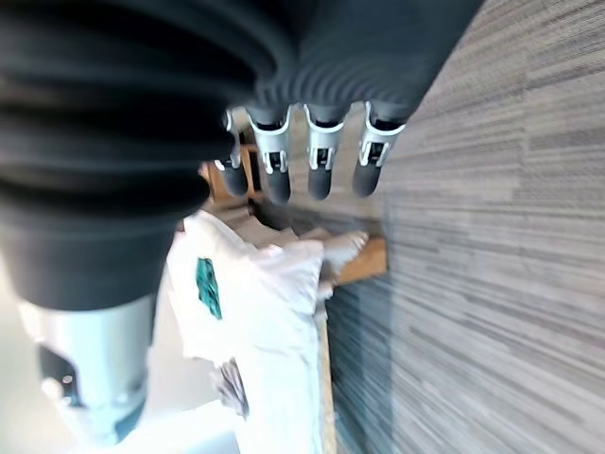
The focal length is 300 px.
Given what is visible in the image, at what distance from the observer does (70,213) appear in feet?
0.202

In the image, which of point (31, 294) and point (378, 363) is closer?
point (31, 294)

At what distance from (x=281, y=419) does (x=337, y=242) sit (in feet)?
1.943

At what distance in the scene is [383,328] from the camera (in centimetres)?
114.7

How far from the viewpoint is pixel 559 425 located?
638mm

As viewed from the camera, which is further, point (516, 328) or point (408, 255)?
point (408, 255)

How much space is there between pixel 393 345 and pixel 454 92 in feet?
2.751

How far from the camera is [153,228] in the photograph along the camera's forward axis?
0.243ft

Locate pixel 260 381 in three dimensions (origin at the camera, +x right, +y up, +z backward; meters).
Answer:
(-0.085, -0.429, -0.916)

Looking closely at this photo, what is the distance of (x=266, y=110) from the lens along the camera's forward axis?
9.1 centimetres

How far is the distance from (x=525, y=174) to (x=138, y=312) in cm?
78.4

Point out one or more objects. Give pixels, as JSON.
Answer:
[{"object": "teal garment", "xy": [207, 285]}]

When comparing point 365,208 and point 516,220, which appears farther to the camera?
point 365,208

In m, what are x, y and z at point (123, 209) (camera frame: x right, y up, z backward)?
(-0.036, 0.007, -0.066)

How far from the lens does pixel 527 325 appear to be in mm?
673

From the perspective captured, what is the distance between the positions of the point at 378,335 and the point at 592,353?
680 millimetres

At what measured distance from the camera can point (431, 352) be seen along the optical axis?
0.947 meters

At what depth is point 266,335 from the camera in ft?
2.951
